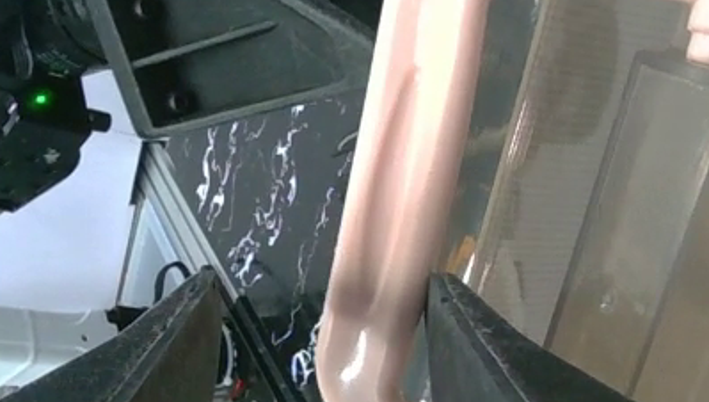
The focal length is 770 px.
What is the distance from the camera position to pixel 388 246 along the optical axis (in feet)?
0.472

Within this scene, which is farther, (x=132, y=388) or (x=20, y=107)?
(x=20, y=107)

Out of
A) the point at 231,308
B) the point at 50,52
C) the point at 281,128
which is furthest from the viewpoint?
the point at 231,308

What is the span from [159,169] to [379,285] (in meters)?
0.830

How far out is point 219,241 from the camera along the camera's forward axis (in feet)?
2.614

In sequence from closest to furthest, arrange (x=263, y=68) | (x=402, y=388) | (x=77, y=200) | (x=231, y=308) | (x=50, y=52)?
(x=402, y=388)
(x=263, y=68)
(x=50, y=52)
(x=231, y=308)
(x=77, y=200)

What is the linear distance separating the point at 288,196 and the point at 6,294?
509mm

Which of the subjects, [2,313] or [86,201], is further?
[86,201]

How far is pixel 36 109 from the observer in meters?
0.324

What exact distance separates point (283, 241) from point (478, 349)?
0.590 meters

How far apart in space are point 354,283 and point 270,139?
22.15 inches

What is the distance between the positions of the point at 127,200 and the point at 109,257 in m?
0.091

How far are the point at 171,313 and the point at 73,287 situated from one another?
3.209ft

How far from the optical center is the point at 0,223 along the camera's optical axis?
36.02 inches

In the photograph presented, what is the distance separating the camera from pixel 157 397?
95 mm

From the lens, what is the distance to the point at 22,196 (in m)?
0.369

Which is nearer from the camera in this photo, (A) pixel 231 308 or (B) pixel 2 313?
(B) pixel 2 313

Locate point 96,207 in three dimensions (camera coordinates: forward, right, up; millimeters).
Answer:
(972, -329, -8)

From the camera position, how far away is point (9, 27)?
0.294 meters

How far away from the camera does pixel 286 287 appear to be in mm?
680

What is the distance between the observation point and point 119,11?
0.223m

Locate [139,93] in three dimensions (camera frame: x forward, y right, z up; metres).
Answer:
(0.229, -0.065, 0.032)

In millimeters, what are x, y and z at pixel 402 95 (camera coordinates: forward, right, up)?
(141, 9, 19)
